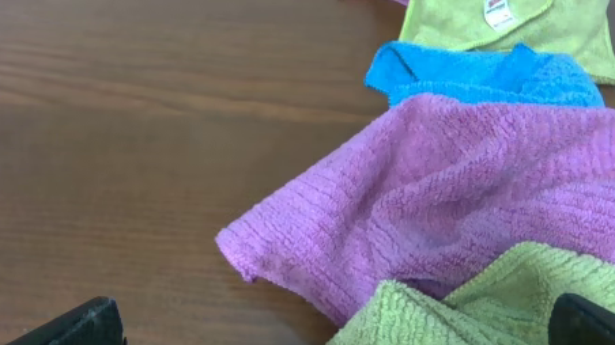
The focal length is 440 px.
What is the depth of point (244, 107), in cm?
32.2
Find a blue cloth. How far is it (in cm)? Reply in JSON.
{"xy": [483, 68], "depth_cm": 32.5}
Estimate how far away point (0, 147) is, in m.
0.285
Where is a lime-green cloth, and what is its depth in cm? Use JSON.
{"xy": [510, 336], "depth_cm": 17.2}
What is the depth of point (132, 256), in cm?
23.9
